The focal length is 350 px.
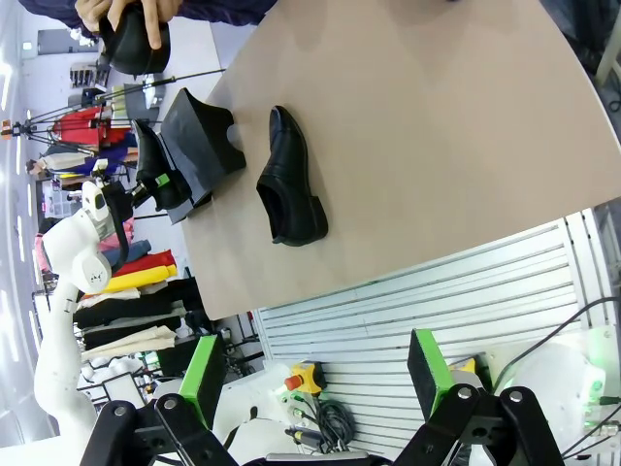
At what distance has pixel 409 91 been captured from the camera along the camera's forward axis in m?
0.456

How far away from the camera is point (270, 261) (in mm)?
803

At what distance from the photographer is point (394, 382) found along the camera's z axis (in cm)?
75.3

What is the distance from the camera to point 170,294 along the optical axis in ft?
6.830

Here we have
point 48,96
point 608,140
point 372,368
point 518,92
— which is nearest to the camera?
point 608,140

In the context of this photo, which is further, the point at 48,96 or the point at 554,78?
the point at 48,96

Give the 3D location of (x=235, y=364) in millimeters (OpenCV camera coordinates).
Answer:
(-708, 1185, 3194)

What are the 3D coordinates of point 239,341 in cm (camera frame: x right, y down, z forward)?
(-63.9, 91.6, 309.0)

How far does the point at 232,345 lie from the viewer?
3.202 metres

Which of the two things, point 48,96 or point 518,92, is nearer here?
point 518,92

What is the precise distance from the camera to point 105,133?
10.460ft

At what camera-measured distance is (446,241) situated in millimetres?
458

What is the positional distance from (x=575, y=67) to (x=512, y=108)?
9.9 centimetres

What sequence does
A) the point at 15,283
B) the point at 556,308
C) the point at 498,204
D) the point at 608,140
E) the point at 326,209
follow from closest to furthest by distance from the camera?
1. the point at 608,140
2. the point at 498,204
3. the point at 556,308
4. the point at 326,209
5. the point at 15,283

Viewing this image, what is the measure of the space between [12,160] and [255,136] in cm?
417.4

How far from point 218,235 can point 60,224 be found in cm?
45.4

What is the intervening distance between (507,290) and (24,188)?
4.616 metres

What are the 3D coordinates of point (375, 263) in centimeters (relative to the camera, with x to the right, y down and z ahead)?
(10.7, 3.8, 56.4)

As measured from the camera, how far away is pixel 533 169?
34.9 cm

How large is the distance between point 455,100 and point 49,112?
4.680 meters

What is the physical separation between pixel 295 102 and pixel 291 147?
99 millimetres

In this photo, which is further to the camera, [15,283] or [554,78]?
[15,283]

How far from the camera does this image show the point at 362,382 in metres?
0.833
